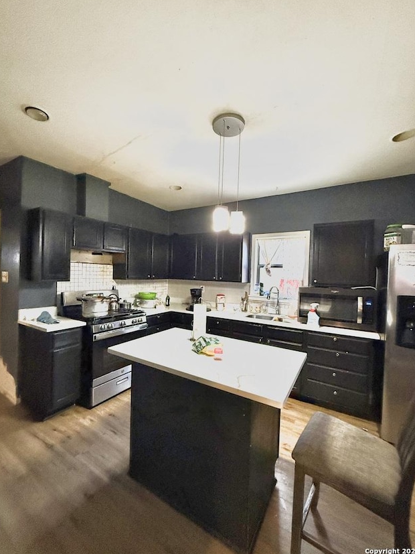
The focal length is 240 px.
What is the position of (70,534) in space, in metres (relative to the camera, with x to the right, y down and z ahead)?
(-0.78, 1.47, 1.34)

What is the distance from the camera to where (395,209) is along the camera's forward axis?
9.35 ft

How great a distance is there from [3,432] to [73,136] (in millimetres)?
2787

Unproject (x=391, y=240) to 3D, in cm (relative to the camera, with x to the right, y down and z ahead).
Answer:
(184, -36, 237)

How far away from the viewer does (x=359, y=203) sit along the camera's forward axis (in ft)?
10.0

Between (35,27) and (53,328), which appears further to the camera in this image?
(53,328)

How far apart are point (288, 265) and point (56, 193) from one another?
3257 mm

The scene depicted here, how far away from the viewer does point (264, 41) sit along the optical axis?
4.05ft

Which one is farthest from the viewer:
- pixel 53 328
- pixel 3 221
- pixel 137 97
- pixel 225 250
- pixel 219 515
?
pixel 225 250

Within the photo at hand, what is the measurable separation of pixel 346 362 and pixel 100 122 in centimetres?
331

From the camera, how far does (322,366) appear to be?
9.00ft

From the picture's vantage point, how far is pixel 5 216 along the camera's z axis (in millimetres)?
2772

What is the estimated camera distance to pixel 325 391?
8.91ft

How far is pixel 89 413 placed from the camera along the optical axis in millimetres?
2510

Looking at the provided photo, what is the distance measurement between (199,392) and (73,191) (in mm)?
2955

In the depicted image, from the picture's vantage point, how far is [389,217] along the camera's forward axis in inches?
114

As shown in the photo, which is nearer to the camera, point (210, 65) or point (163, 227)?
point (210, 65)

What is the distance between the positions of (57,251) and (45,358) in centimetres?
115

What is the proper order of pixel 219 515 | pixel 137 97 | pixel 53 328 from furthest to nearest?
pixel 53 328, pixel 137 97, pixel 219 515

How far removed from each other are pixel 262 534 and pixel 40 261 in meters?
2.93

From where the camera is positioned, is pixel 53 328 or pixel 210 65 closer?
pixel 210 65

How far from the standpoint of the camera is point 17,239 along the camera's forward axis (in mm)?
2626

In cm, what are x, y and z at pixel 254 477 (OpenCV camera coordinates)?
(26, 111, 131)
